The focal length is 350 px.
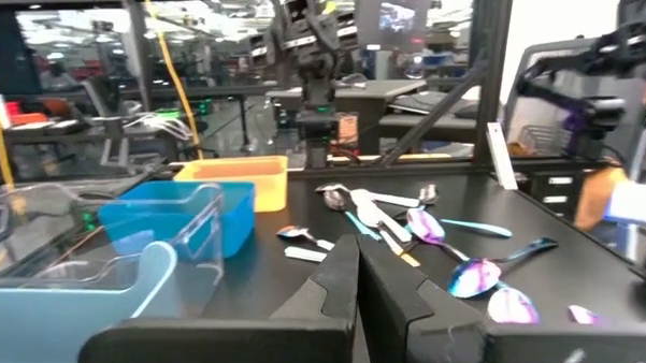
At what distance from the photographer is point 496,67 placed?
0.70m

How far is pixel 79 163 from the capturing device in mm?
3377

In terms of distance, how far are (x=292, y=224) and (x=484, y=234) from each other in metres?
0.28

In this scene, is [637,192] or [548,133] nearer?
[637,192]

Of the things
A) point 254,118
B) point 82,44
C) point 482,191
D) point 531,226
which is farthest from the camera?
point 254,118

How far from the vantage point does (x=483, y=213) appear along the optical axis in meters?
0.57

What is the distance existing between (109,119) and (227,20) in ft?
6.19

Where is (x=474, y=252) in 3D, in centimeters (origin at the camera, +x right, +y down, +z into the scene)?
(19.9, 9.4, 45.4)

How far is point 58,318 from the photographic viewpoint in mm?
275

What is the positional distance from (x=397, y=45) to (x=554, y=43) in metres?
0.57

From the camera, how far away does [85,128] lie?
2.04 meters

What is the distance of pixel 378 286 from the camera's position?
7.5 centimetres

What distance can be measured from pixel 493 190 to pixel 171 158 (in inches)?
83.73

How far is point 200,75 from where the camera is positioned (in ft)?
11.56

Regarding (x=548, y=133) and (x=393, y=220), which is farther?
(x=548, y=133)

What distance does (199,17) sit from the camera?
334.8cm

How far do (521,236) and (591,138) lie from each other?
452mm

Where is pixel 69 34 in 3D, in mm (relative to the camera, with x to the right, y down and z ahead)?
(-2275, -1315, 3099)

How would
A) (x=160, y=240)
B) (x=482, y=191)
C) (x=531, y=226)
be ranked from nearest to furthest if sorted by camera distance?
(x=160, y=240)
(x=531, y=226)
(x=482, y=191)

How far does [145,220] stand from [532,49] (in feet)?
4.87

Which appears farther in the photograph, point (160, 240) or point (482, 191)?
point (482, 191)

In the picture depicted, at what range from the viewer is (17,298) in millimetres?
273

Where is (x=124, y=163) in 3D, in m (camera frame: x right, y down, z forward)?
(-1.695, -0.151, 2.942)
